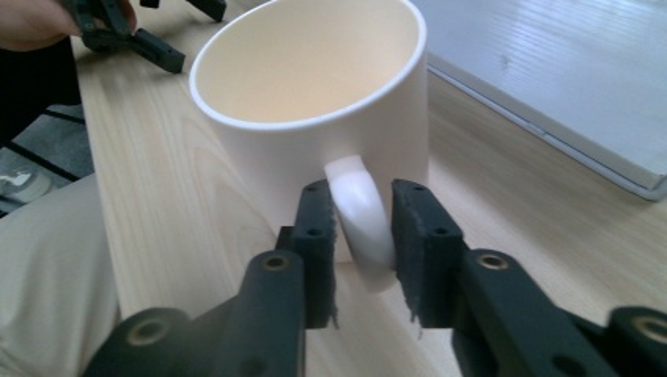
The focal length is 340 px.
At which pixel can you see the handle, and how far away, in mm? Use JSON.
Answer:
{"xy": [361, 212], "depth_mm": 87}

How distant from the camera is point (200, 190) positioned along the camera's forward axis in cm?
20.8

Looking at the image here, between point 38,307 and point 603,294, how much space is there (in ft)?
1.236

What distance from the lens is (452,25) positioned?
0.762 feet

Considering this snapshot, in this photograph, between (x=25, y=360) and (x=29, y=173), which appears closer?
(x=25, y=360)

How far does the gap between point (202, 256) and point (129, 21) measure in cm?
22.8

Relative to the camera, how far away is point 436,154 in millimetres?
190

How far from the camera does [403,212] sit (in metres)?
0.088

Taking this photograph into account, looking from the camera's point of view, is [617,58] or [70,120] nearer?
[617,58]

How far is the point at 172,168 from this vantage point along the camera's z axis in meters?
0.225

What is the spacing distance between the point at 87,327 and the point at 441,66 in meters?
0.340

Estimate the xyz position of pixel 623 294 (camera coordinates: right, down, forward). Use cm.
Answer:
(11.3, 4.1, 13.2)

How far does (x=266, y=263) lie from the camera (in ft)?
0.224

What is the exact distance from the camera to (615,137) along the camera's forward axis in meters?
0.155

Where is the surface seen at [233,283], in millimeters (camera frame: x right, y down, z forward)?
(-48, 47, 166)

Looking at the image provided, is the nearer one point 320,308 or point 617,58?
point 320,308

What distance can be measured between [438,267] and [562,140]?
5.43 inches

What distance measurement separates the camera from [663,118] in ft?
0.511
